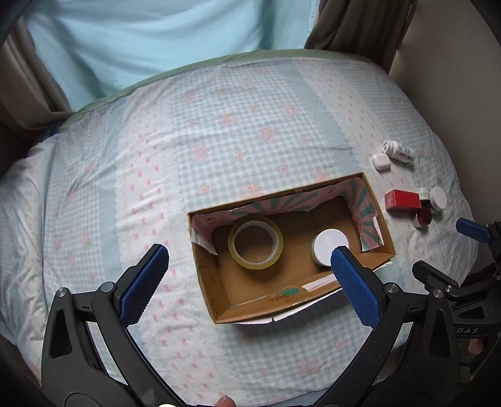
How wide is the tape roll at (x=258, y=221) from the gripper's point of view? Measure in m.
~0.094 metres.
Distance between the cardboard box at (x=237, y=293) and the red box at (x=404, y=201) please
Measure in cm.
~42.5 centimetres.
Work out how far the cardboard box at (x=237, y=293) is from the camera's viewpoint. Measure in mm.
~320 millimetres.
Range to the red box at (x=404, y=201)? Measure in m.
~0.353 metres.
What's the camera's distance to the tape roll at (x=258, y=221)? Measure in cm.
~33.8 centimetres.
